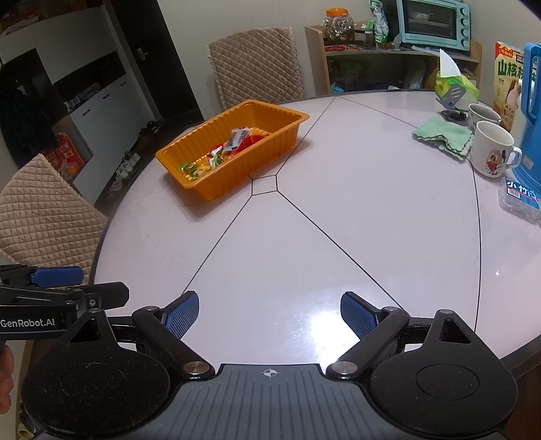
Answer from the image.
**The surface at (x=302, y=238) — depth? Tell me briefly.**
The camera sees the surface at (x=302, y=238) at a depth of 35.3 cm.

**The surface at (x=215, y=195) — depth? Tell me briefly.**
The camera sees the surface at (x=215, y=195) at a depth of 44.5 cm.

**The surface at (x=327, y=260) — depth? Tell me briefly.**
The camera sees the surface at (x=327, y=260) at a depth of 32.2 cm.

